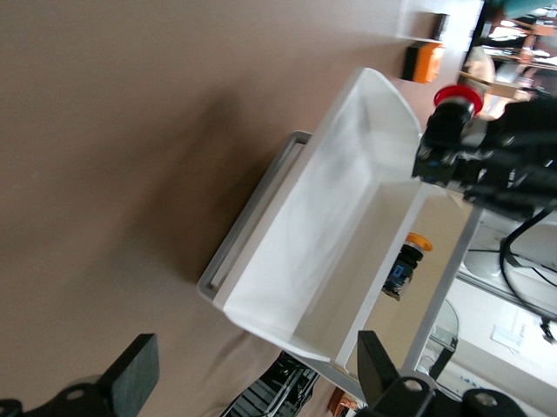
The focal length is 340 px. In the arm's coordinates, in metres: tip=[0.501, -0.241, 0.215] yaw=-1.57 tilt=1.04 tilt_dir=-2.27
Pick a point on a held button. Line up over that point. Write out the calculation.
Held button: at (471, 94)
Spot straight below the gripper: (48, 188)
Error right in the image ≈ 0.305 m
Error up in the image ≈ 0.034 m
Image right, in the arm's axes = (cos(yaw), sin(yaw)) = (cos(-1.57), sin(-1.57)) = (0.001, -1.000)
Image up, in the arm's axes = (-sin(yaw), cos(yaw)) = (1.000, 0.001)
Move = error right · image right + error up · image up = 0.305 · (0.001, -1.000) + 0.034 · (1.000, 0.001) = (0.034, -0.305) m
Goal = tip + move = (0.501, -0.241) + (0.034, -0.305) = (0.535, -0.546) m
Distance to move = √(0.034² + (-0.305)²) = 0.307 m
Lined up before the move (within 0.02 m)? 0.307 ≥ 0.02, so no
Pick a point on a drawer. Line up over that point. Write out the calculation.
Drawer: at (348, 218)
Spot straight below the gripper: (48, 188)
Error right in the image ≈ 0.251 m
Error up in the image ≈ -0.129 m
Image right, in the arm's axes = (cos(yaw), sin(yaw)) = (cos(-1.57), sin(-1.57)) = (0.001, -1.000)
Image up, in the arm's axes = (-sin(yaw), cos(yaw)) = (1.000, 0.001)
Move = error right · image right + error up · image up = 0.251 · (0.001, -1.000) + (-0.129) · (1.000, 0.001) = (-0.129, -0.251) m
Goal = tip + move = (0.501, -0.241) + (-0.129, -0.251) = (0.372, -0.492) m
Distance to move = √((-0.129)² + (-0.251)²) = 0.282 m
Lined up before the move (within 0.02 m)? 0.282 ≥ 0.02, so no
